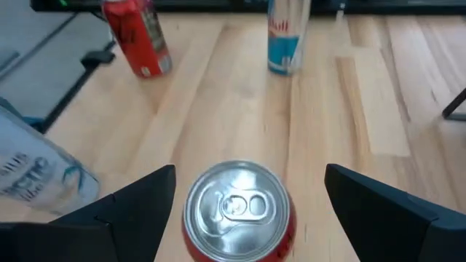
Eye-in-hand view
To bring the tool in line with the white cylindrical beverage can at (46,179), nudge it left.
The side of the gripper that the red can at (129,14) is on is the left.
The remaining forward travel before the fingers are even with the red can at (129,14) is 23.1 centimeters.
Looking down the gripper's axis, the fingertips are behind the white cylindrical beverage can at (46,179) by 8.0 centimeters.
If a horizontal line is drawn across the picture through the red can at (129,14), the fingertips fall below it.
